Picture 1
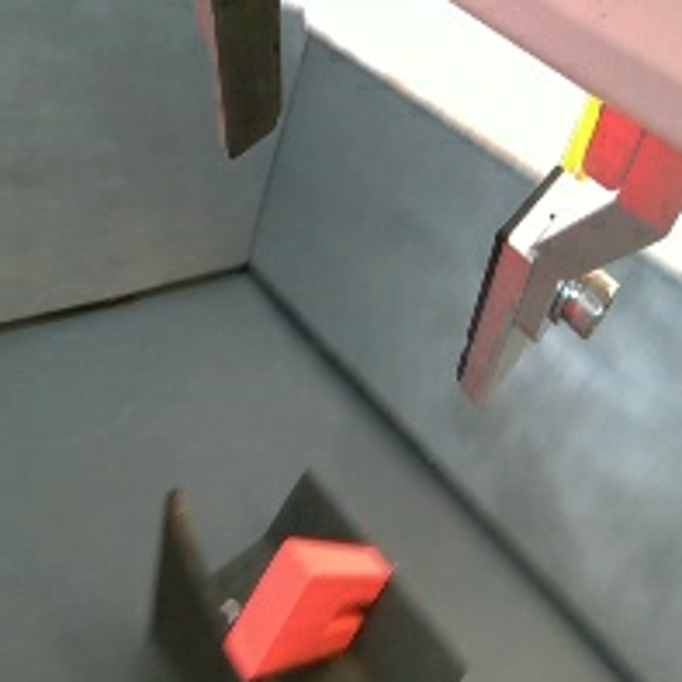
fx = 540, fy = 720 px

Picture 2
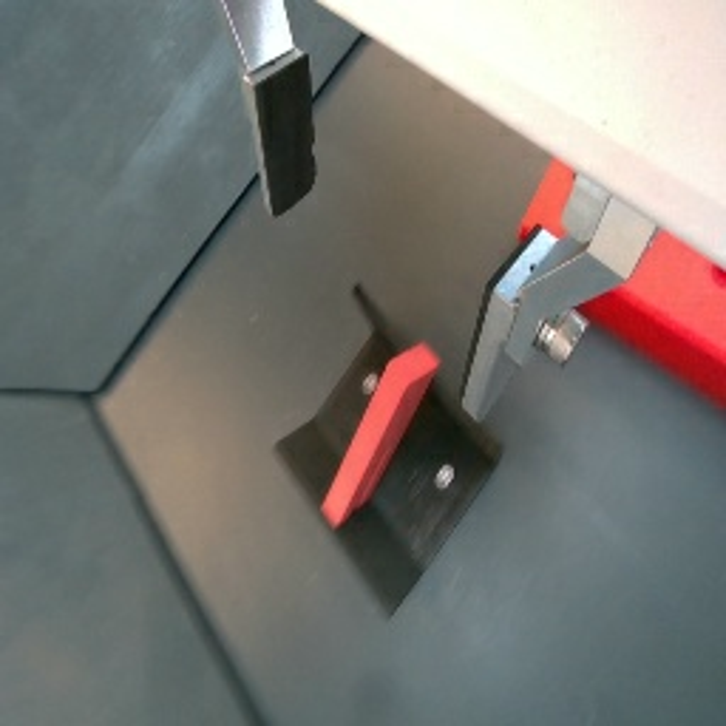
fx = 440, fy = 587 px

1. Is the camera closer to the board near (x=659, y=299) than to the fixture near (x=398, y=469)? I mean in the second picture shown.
yes
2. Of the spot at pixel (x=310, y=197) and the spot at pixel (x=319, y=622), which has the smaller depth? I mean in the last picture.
the spot at pixel (x=319, y=622)
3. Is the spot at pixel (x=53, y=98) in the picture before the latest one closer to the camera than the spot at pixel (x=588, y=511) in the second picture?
no
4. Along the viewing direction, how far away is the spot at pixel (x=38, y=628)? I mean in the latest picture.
around 30.8 centimetres
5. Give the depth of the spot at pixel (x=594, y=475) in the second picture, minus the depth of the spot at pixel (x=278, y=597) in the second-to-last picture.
9.4 centimetres
